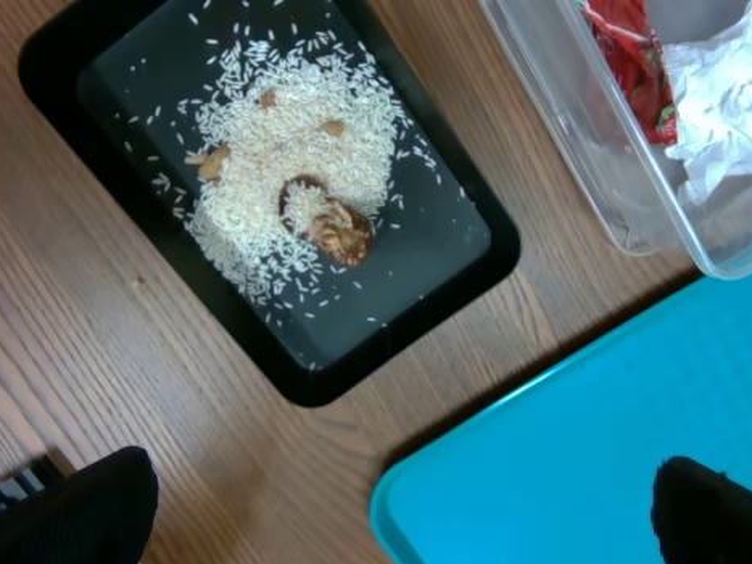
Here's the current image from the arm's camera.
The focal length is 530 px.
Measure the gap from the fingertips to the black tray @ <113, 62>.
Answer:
roughly 339 millimeters
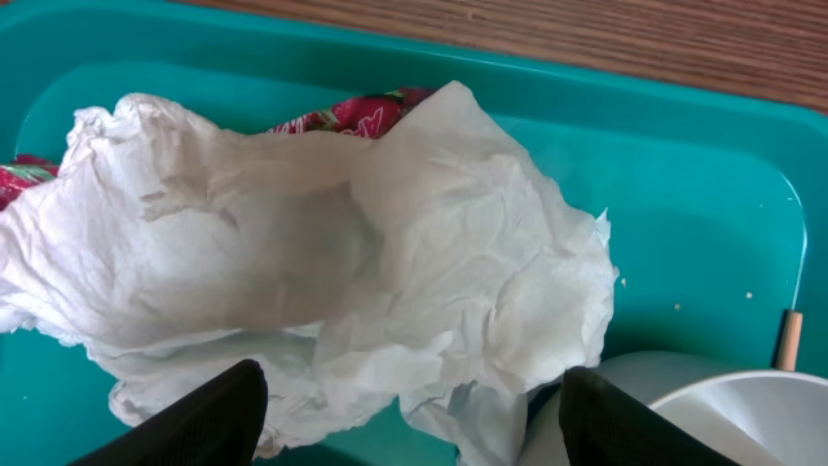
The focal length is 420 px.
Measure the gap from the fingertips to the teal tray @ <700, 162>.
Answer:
roughly 129 millimeters
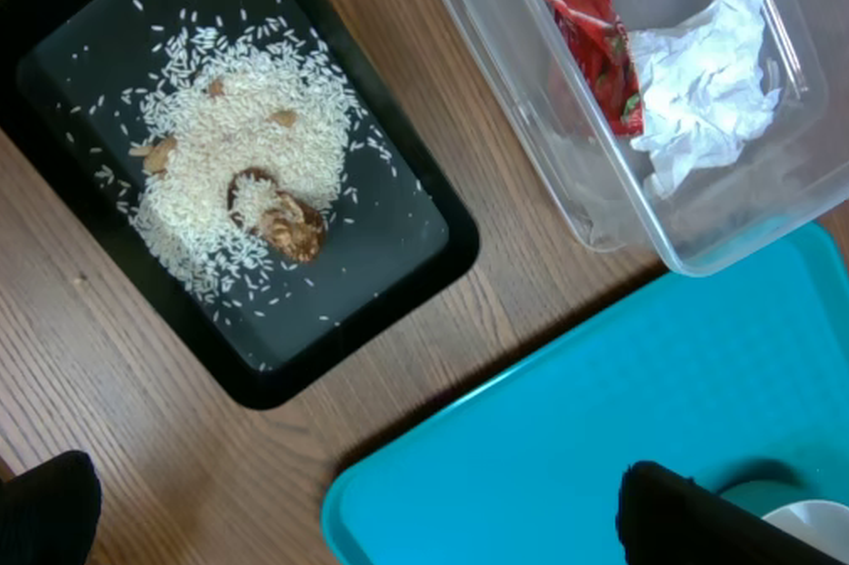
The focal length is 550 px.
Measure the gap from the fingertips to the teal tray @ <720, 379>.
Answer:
roughly 412 millimeters
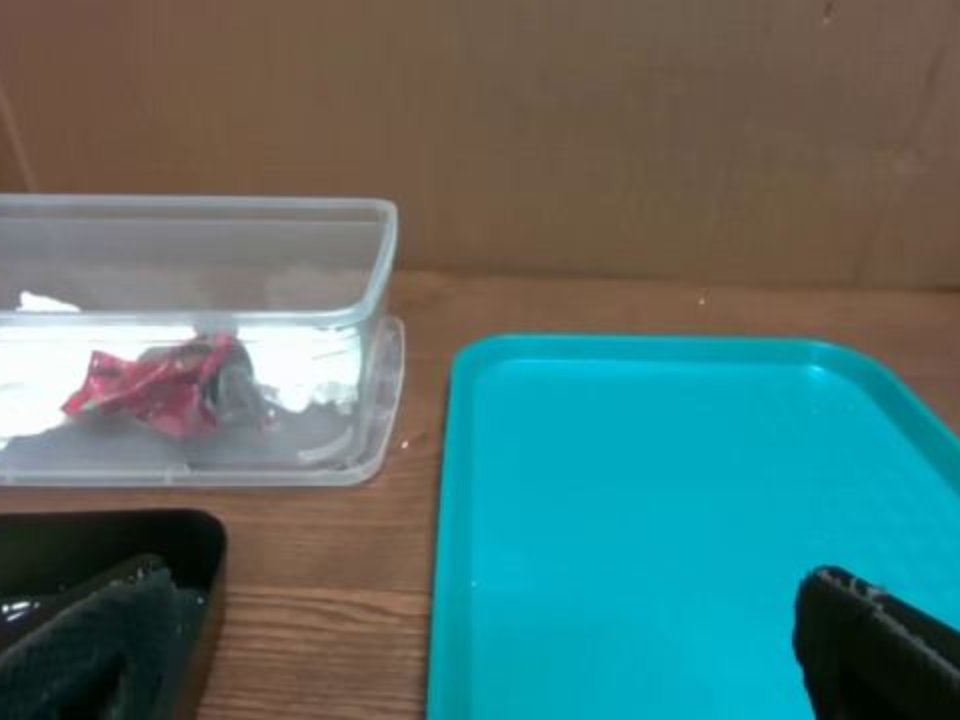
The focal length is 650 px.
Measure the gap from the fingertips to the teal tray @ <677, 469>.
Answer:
roughly 298 millimeters
